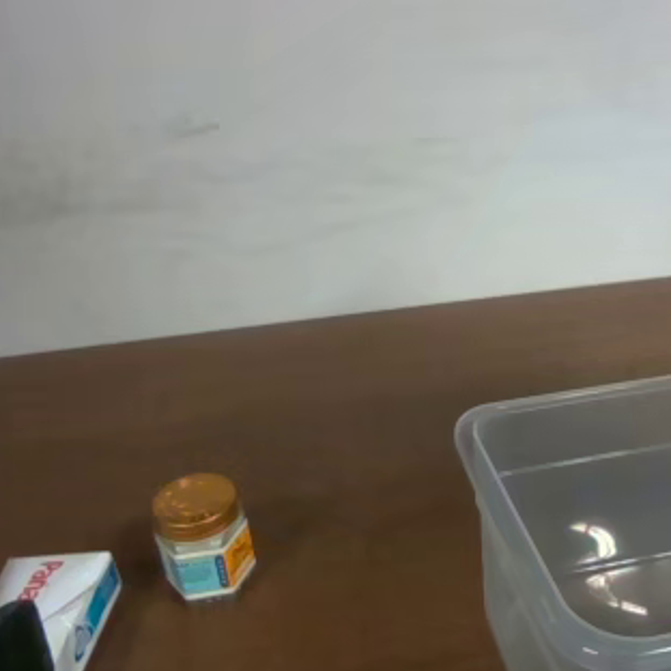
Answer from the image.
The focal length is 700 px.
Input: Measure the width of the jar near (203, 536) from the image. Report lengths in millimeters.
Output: 40 millimeters or so.
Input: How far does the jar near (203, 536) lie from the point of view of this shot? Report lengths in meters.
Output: It's about 0.318 meters away.
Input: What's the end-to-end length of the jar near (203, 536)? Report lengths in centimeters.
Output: 5.9 centimeters, roughly.
